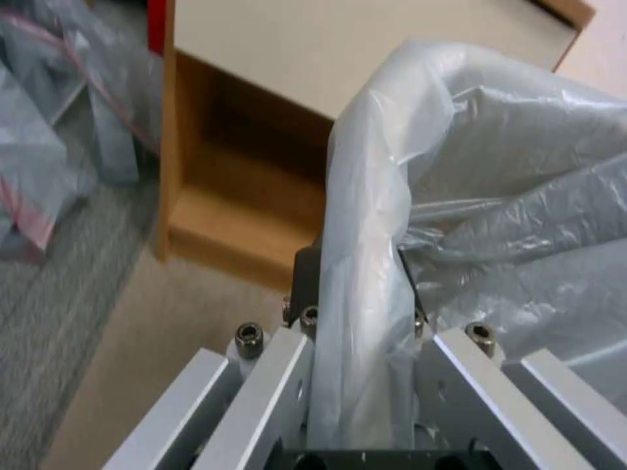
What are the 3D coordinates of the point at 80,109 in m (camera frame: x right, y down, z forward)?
(-0.448, -0.179, 0.611)

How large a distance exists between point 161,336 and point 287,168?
0.319 m

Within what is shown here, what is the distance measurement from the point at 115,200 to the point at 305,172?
1.114ft

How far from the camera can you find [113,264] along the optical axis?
1.559ft

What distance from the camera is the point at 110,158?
0.532 m

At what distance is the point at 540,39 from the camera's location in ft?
0.987

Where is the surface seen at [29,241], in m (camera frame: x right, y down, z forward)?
(-0.380, 0.007, 0.425)

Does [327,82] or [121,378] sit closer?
[327,82]

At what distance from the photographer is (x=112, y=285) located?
45.8 cm

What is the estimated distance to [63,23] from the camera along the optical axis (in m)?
0.456

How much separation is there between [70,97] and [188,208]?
0.336 m

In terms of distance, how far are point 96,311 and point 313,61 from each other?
37.7 cm

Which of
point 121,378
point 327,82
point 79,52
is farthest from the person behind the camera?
point 79,52

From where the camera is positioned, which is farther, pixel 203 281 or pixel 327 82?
pixel 203 281

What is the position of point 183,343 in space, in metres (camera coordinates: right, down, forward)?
(-0.182, 0.114, 0.448)

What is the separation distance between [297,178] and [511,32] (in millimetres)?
397

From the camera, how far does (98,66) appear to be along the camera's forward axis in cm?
47.6

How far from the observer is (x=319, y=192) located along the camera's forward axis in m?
0.631

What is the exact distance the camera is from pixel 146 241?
513 millimetres

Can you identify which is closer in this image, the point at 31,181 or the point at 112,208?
the point at 31,181

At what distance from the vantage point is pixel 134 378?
40.5cm

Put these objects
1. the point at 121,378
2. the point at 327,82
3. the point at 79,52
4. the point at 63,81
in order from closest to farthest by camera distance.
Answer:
the point at 327,82 → the point at 121,378 → the point at 79,52 → the point at 63,81

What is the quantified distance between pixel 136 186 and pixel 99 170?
0.200 ft
